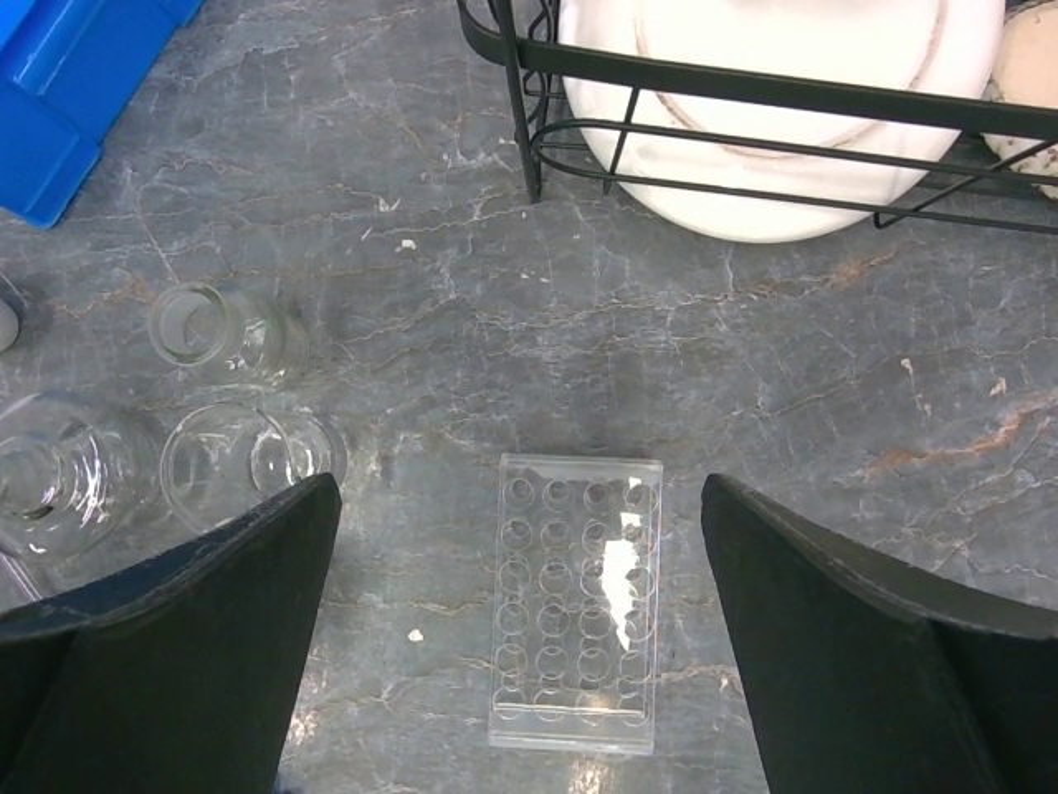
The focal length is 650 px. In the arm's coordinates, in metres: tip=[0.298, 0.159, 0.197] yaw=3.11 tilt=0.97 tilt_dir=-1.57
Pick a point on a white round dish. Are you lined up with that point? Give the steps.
White round dish: pixel (913, 45)
Spot straight below the gripper: (537, 475)
Error right in the picture ≈ 0.167 m
Error up in the picture ≈ 0.185 m
Picture right, in the arm's axes = (cos(yaw), sin(yaw)) = (cos(3.11), sin(3.11)) = (-1.000, 0.032)
Picture up, in the arm's axes = (-sin(yaw), cos(yaw)) = (-0.032, -1.000)
Move = error right · picture right + error up · picture up = 0.167 · (-1.000, 0.032) + 0.185 · (-0.032, -1.000) = (-0.173, -0.180) m
New position = tip + move = (0.298, 0.159) + (-0.173, -0.180) = (0.125, -0.021) m
Distance to move = √((-0.173)² + (-0.180)²) = 0.250 m
Lined up (within 0.02 m)? 0.250 ≥ 0.02, so no
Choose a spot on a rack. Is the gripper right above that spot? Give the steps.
Rack: pixel (534, 62)
Spot straight below the gripper: (537, 475)
Error right in the picture ≈ 0.004 m
Error up in the picture ≈ 0.126 m
Picture right, in the arm's axes = (cos(yaw), sin(yaw)) = (cos(3.11), sin(3.11)) = (-1.000, 0.032)
Picture up, in the arm's axes = (-sin(yaw), cos(yaw)) = (-0.032, -1.000)
Move = error right · picture right + error up · picture up = 0.004 · (-1.000, 0.032) + 0.126 · (-0.032, -1.000) = (-0.008, -0.126) m
New position = tip + move = (0.298, 0.159) + (-0.008, -0.126) = (0.290, 0.033) m
Distance to move = √((-0.008)² + (-0.126)²) = 0.126 m
Lined up (within 0.02 m)? 0.126 ≥ 0.02, so no
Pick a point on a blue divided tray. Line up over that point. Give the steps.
Blue divided tray: pixel (75, 57)
Spot straight below the gripper: (537, 475)
Error right in the picture ≈ -0.216 m
Error up in the picture ≈ 0.199 m
Picture right, in the arm's axes = (cos(yaw), sin(yaw)) = (cos(3.11), sin(3.11)) = (-1.000, 0.032)
Picture up, in the arm's axes = (-sin(yaw), cos(yaw)) = (-0.032, -1.000)
Move = error right · picture right + error up · picture up = -0.216 · (-1.000, 0.032) + 0.199 · (-0.032, -1.000) = (0.210, -0.206) m
New position = tip + move = (0.298, 0.159) + (0.210, -0.206) = (0.508, -0.047) m
Distance to move = √(0.210² + (-0.206)²) = 0.294 m
Lined up to begin with (within 0.02 m)? 0.294 ≥ 0.02, so no
